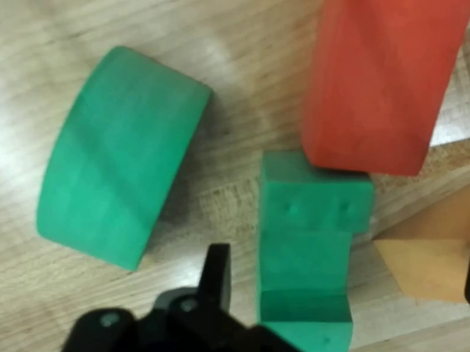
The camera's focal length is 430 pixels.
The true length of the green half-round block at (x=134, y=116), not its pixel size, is 2.9 inches.
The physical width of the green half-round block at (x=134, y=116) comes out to 1.4 inches.
